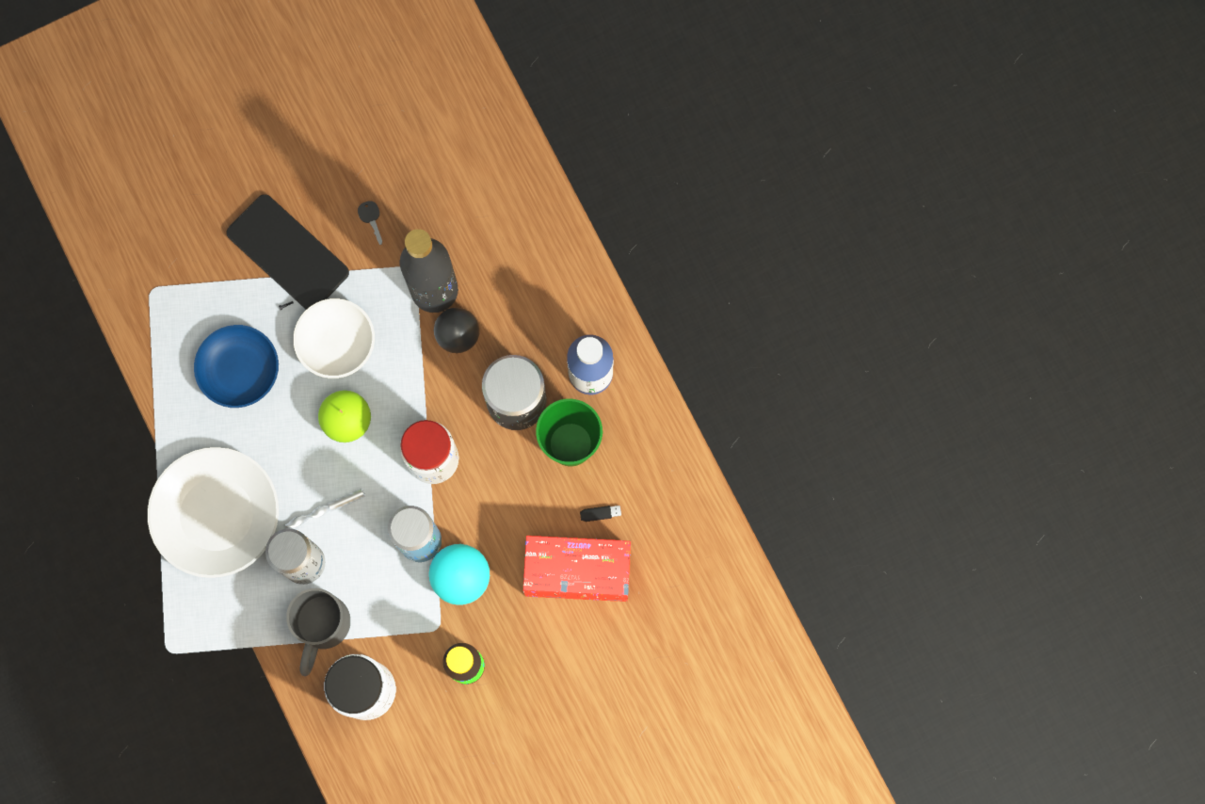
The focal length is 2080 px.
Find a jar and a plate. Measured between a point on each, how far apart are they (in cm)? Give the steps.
Jar: pixel (429, 452), depth ≈ 245.5 cm
Plate: pixel (213, 512), depth ≈ 255.1 cm
Gap in the image plane ≈ 28.4 cm
Depth gap = 255.1 − 245.5 = 9.6 cm
Total distance = √(gap in the image plane² + depth gap²) = √(28.4² + 9.6²) = 30.0 cm
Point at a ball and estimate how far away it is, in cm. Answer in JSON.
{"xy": [457, 329], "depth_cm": 254.0}
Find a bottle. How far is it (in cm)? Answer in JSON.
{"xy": [590, 364], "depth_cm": 246.5}
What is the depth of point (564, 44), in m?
3.379
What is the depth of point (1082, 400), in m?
3.269
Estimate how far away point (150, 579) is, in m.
3.221
